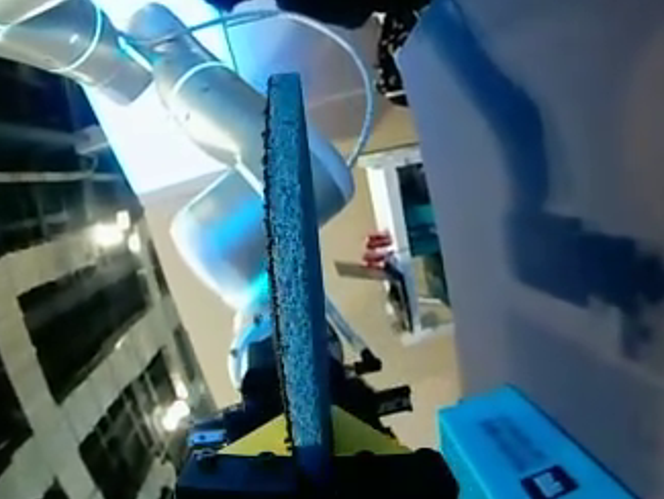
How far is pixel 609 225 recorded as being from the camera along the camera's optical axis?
346mm

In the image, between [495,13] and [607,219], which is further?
[495,13]

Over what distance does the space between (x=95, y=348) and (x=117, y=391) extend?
723 mm

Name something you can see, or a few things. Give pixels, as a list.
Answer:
- insole [289, 256]

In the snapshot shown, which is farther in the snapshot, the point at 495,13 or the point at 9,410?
the point at 9,410

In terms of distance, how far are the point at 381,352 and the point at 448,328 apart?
2.880 ft

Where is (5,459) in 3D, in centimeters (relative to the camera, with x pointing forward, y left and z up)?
(300.6, 323.2, -211.2)

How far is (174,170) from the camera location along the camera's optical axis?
6.258 ft

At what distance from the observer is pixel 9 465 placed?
3.025 metres

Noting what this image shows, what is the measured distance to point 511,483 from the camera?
1.399 feet

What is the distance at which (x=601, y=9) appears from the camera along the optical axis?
0.264 meters

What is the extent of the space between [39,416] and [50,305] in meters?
1.387

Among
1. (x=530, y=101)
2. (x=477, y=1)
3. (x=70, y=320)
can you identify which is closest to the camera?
(x=530, y=101)

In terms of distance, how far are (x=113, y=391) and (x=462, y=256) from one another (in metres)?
5.858

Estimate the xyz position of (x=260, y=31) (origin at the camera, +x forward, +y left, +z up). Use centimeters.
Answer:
(173.2, 31.4, 96.6)

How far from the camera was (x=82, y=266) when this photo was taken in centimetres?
526.9

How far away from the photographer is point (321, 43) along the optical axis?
1809 millimetres

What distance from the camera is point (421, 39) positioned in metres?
0.705
